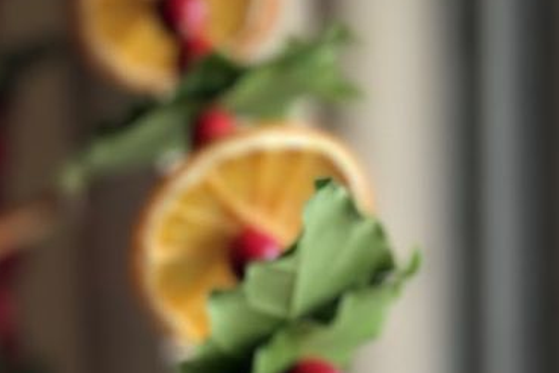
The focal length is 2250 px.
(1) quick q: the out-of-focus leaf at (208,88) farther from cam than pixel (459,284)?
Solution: nope
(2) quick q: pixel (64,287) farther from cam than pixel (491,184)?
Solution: yep
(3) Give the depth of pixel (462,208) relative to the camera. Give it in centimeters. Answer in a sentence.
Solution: Pixel (462,208) sits about 85.7 centimeters away.
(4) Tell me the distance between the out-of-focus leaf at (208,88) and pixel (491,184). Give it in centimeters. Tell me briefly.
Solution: Straight line: 32.0 centimeters.
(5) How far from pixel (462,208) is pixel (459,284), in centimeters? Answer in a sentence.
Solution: I get 2.9 centimeters.
